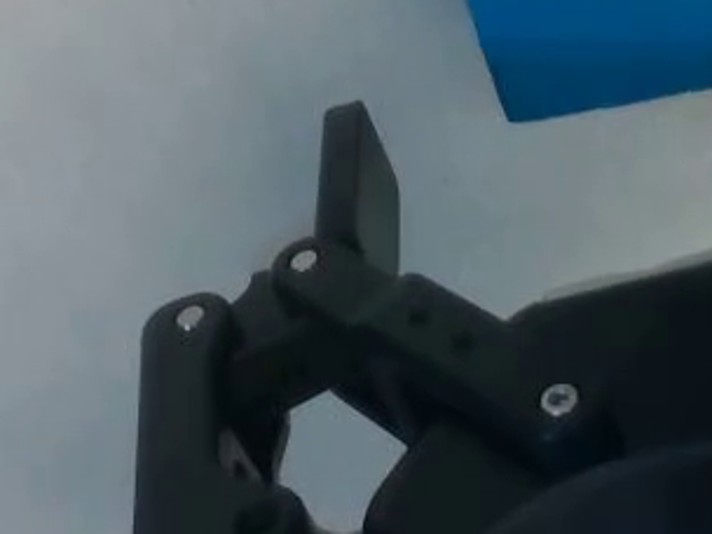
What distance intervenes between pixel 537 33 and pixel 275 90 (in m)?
0.096

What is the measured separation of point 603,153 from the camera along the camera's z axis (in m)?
0.343

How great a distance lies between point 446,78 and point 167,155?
0.075 meters

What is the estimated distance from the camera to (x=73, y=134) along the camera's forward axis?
358 millimetres

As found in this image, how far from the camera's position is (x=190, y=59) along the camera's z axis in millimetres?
338

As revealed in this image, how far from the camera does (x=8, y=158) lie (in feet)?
1.199

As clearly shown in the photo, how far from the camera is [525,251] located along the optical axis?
0.368 m

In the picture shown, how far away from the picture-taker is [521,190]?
354 millimetres

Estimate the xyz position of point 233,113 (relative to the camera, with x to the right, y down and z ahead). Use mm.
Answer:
(-30, -37, 347)

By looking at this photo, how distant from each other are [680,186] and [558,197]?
30 millimetres

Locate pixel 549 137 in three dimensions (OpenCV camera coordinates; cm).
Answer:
(4.7, -3.1, 34.1)

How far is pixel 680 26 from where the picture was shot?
25.6 centimetres

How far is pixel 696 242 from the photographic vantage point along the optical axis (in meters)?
0.358

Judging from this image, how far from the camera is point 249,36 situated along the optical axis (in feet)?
1.087

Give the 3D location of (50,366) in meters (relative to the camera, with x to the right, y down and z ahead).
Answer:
(-0.088, 0.029, 0.418)
